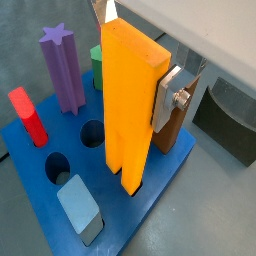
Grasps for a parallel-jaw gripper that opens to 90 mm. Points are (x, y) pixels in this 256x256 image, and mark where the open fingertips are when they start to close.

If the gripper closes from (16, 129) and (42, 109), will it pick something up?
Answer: Yes

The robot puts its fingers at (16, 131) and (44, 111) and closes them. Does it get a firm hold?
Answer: Yes

